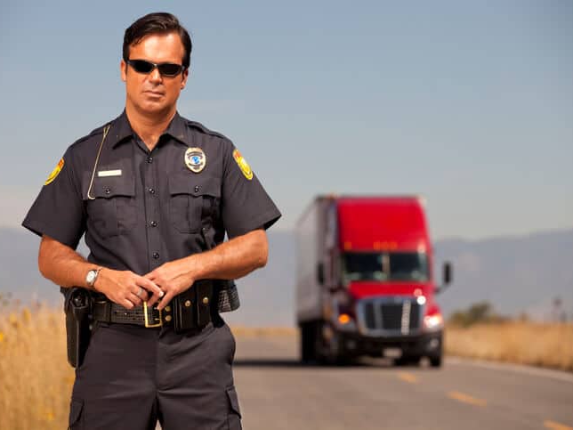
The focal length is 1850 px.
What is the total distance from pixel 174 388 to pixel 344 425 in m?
13.7

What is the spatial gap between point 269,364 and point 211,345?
34.9 metres

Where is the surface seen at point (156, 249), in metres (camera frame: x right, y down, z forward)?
(-0.43, 0.11, 6.02)

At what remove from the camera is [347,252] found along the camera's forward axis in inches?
1490

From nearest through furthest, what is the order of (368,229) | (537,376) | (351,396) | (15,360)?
1. (15,360)
2. (351,396)
3. (537,376)
4. (368,229)

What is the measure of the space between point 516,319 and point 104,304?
55.9 meters

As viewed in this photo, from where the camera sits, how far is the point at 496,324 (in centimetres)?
6826

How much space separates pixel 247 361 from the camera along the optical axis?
43149mm

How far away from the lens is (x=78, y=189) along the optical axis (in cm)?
619

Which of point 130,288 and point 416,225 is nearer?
point 130,288

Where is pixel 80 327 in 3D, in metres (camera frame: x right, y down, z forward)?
(-0.68, 0.37, 6.09)

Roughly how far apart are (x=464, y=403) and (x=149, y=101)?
1782 cm

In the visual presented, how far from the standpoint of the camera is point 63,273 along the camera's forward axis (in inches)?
241

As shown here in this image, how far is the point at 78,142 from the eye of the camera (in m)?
6.33

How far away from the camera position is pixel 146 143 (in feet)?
20.5

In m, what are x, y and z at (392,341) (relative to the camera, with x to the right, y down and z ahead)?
(2.18, 2.59, 37.80)

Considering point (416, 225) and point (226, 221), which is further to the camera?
point (416, 225)

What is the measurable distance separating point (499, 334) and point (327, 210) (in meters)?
11.6

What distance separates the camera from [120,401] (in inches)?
233

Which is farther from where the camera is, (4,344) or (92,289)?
(4,344)

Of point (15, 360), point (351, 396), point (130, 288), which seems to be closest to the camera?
point (130, 288)

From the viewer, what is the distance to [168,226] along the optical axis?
6.06 m

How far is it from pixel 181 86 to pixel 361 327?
104 ft
